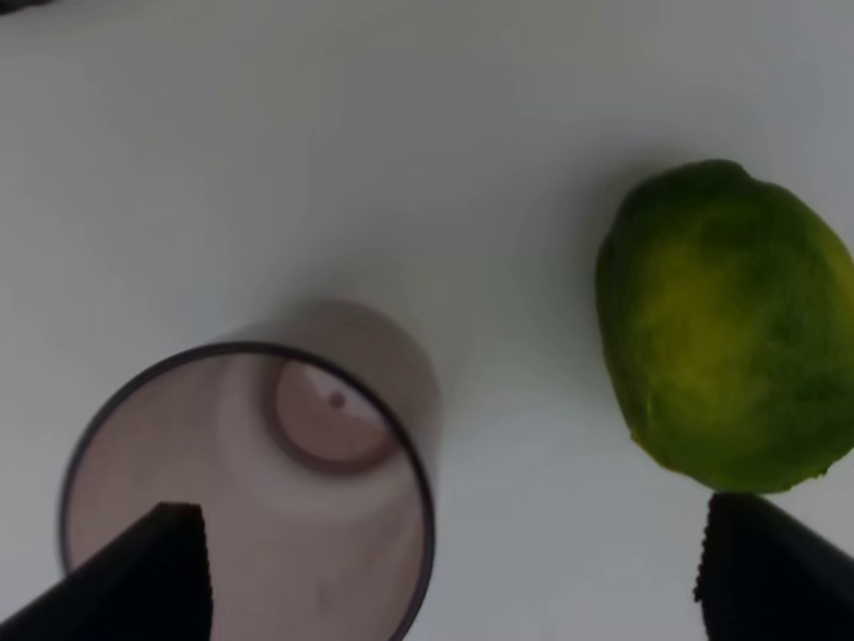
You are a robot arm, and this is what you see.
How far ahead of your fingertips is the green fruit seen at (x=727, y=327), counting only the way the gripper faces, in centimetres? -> 5.4
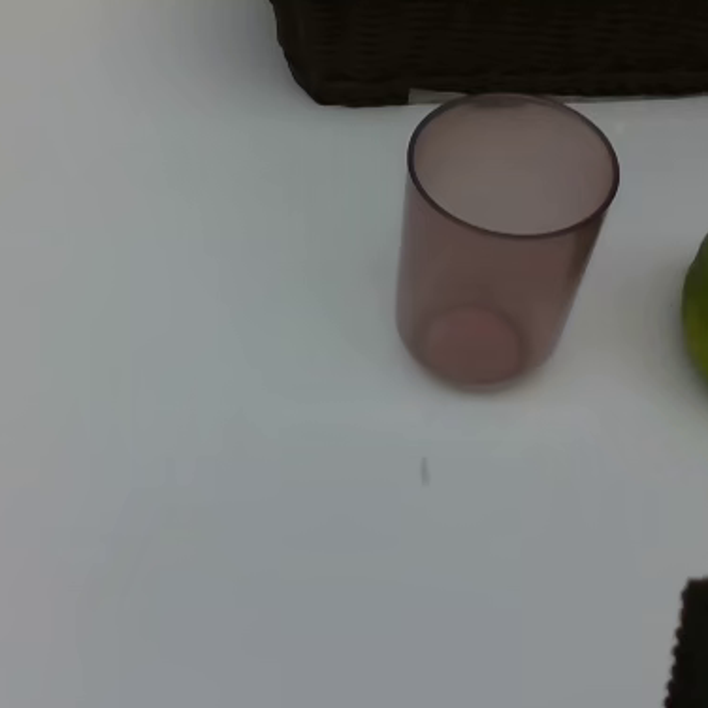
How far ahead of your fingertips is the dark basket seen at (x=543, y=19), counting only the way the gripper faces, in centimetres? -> 39.7
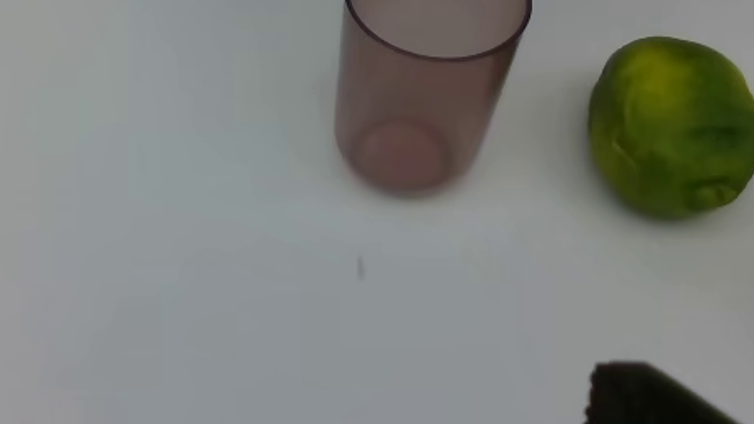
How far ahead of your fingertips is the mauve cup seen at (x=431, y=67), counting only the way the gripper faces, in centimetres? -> 23.9
